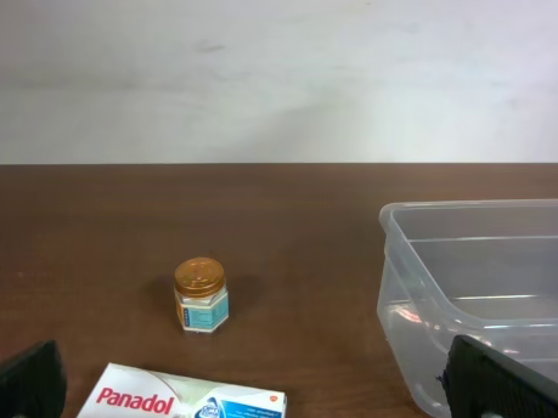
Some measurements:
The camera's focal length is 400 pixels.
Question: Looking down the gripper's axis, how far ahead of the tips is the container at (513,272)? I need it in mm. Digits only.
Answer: 225

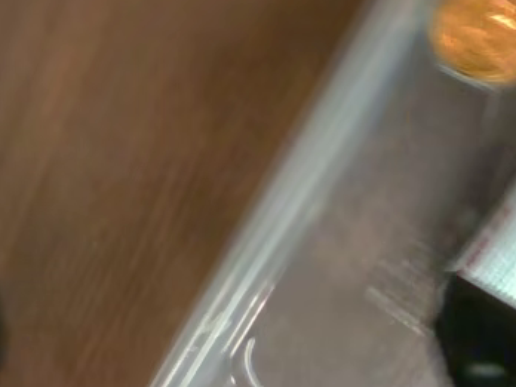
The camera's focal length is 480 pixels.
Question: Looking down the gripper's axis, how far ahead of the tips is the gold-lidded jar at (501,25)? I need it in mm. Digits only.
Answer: 97

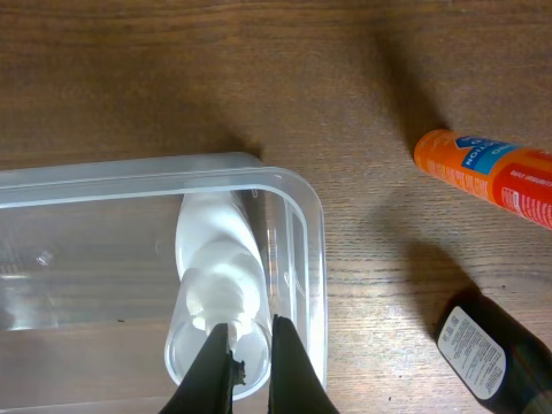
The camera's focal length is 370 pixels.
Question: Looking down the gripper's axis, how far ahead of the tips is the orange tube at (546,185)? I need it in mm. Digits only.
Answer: 54

